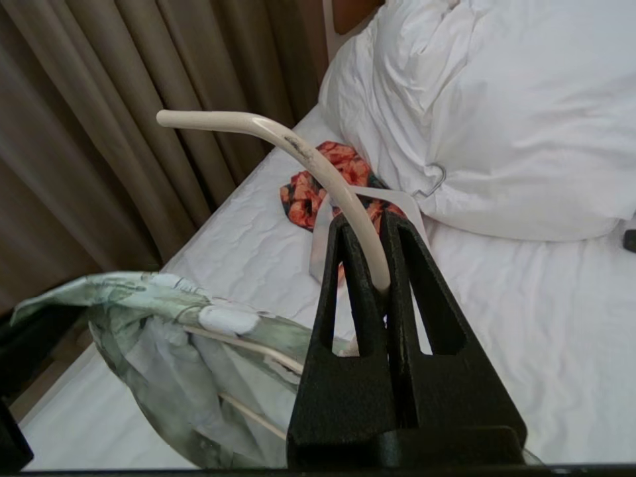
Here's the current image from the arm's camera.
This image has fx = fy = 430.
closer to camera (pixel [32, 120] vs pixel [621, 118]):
Pixel [621, 118]
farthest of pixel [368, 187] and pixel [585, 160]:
Pixel [368, 187]
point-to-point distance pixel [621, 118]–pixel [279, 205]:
32.2 in
